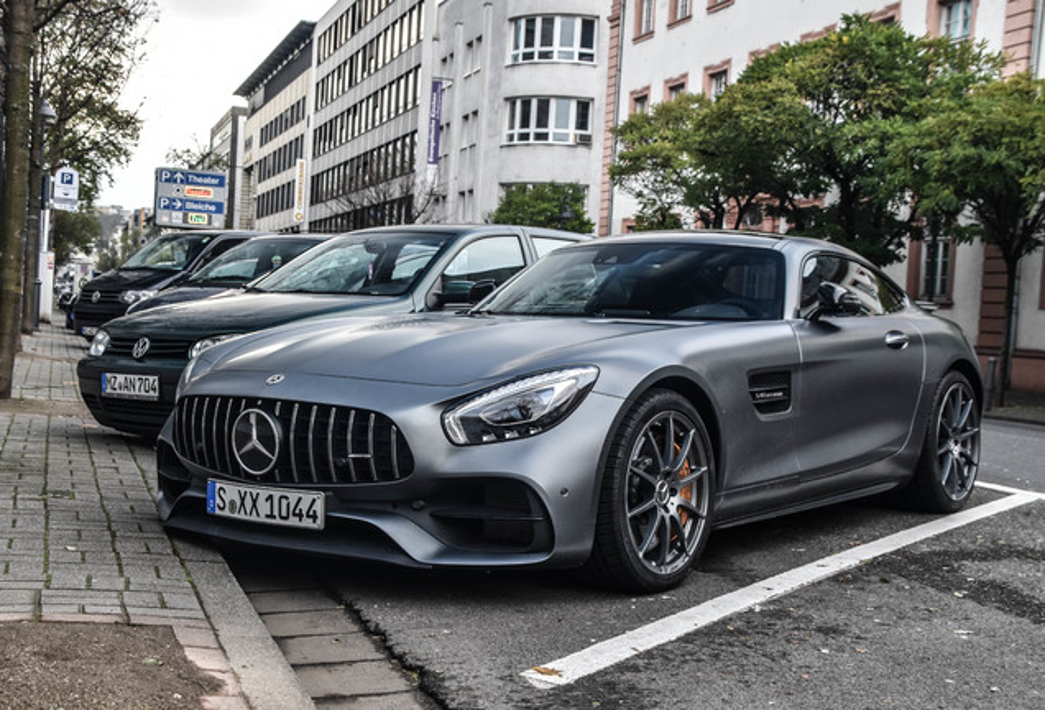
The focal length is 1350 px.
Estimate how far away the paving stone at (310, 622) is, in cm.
460.5
